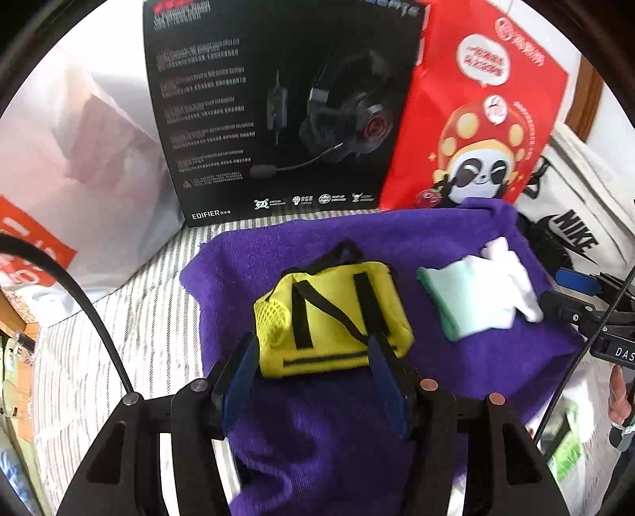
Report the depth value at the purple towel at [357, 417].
0.137 metres
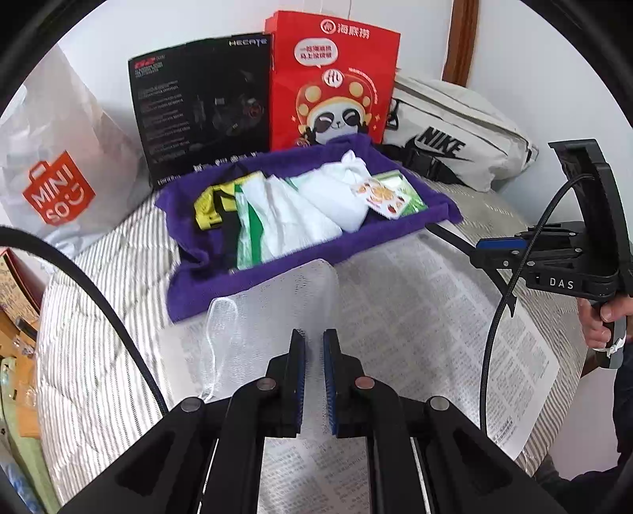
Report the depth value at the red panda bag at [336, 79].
0.302 metres
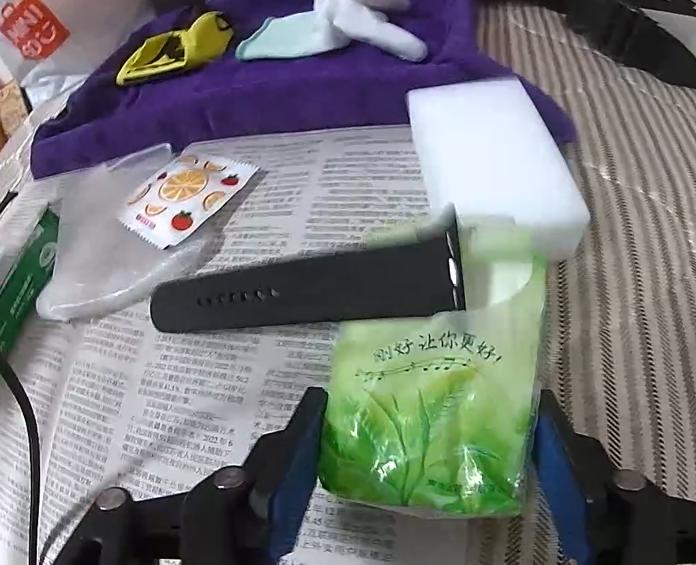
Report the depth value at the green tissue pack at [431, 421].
0.094 metres
